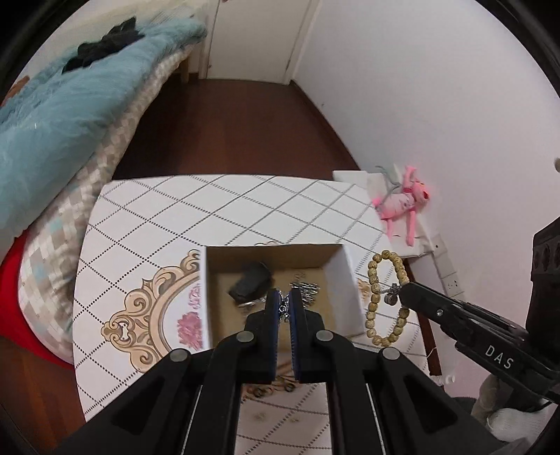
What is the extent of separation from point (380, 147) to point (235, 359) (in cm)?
114.2

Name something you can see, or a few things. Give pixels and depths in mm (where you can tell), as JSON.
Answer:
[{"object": "cardboard box", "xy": [345, 280], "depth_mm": 265}, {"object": "beaded bracelet", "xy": [385, 298]}]

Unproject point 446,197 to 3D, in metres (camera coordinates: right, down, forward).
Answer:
(0.639, -0.155, 0.645)

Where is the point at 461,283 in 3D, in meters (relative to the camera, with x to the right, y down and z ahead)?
(0.689, 0.175, 0.593)

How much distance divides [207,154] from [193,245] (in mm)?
888

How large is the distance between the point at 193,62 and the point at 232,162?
4.571 feet

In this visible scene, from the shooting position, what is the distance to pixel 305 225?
360mm

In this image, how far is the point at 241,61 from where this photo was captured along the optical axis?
4.890ft

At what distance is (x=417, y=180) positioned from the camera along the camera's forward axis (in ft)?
2.465

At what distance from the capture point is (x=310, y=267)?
317 millimetres

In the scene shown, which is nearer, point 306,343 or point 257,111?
point 306,343

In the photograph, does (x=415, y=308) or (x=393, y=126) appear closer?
(x=415, y=308)

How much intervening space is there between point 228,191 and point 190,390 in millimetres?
329

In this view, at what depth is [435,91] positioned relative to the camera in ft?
1.799

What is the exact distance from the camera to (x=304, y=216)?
36.9 centimetres

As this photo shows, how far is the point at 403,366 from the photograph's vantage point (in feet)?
0.193

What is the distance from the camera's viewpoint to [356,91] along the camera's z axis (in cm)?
101.5

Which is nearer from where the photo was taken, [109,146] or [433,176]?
[109,146]
